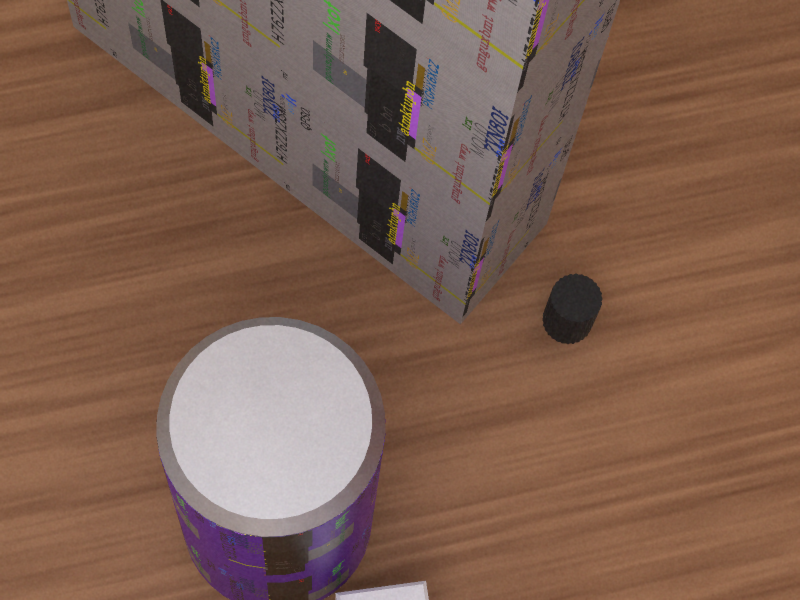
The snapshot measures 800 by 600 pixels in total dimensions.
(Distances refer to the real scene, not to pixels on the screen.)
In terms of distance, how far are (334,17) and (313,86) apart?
0.053 metres

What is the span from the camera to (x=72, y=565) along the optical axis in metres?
0.593

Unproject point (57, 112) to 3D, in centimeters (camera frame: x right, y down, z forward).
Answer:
(-13.1, -7.2, 65.5)

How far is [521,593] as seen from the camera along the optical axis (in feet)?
1.961

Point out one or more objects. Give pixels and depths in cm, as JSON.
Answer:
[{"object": "cap", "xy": [572, 308], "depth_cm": 61.1}]

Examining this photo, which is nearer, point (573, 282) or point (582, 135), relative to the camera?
point (573, 282)

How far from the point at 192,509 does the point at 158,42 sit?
20.4 centimetres

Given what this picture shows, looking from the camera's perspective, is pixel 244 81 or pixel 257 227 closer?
pixel 244 81

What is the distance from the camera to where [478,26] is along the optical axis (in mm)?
447

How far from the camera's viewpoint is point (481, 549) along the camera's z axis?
60.3 centimetres

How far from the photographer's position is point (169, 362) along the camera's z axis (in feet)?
2.039

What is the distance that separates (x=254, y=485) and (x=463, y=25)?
0.462 feet

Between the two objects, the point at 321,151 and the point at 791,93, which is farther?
the point at 791,93

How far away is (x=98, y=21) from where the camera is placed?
64.4 cm

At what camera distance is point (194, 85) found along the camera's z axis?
0.627 m

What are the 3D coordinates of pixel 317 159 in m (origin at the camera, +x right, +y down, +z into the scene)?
(-0.029, -0.049, 0.600)

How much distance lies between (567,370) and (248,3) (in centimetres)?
18.6

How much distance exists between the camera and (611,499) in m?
0.612
